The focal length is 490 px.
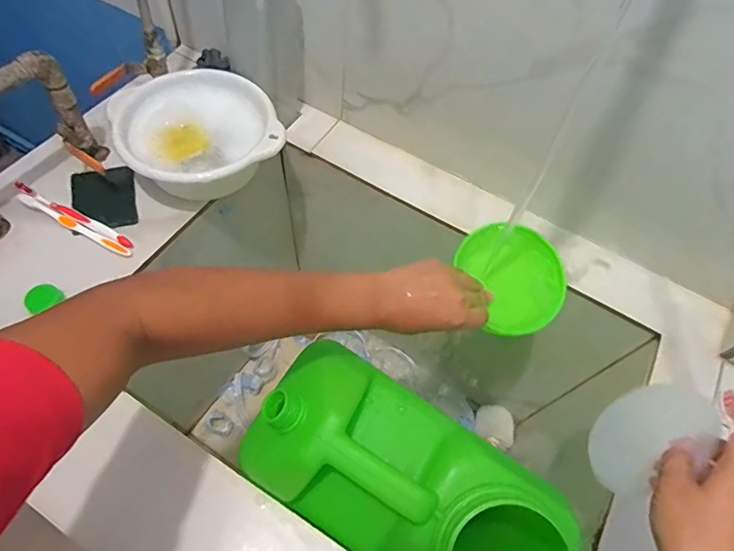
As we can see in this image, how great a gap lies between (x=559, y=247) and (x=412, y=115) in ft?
0.88

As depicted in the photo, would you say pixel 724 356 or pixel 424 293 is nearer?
pixel 424 293

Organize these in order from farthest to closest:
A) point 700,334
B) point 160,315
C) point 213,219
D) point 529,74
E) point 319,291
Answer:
point 213,219, point 700,334, point 529,74, point 319,291, point 160,315

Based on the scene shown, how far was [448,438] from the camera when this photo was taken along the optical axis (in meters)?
0.50

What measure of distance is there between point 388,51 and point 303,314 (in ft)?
1.34

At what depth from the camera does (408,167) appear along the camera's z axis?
2.374 ft

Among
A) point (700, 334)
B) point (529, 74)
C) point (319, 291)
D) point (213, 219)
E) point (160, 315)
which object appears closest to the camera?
point (160, 315)

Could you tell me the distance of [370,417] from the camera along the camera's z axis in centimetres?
50.5

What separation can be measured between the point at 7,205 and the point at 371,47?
526 millimetres

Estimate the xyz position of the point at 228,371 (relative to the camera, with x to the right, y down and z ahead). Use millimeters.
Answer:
(-269, 186, 930)

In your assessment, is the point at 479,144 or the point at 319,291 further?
the point at 479,144

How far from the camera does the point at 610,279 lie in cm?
63.9

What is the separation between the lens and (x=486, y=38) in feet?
1.83

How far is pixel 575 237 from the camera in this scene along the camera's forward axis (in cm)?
65.9

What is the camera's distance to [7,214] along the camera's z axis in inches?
24.75

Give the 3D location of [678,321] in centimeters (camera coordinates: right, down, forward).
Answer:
(38.2, 5.7, 60.9)

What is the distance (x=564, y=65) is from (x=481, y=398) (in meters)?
0.64

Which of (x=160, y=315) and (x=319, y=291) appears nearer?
(x=160, y=315)

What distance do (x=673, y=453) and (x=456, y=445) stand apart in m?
0.20

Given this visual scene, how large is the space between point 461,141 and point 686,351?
37.0cm

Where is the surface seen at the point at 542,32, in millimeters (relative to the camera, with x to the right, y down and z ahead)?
(183, -255, 519)

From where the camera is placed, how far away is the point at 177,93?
2.164 feet

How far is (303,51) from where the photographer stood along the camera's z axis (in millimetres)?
694
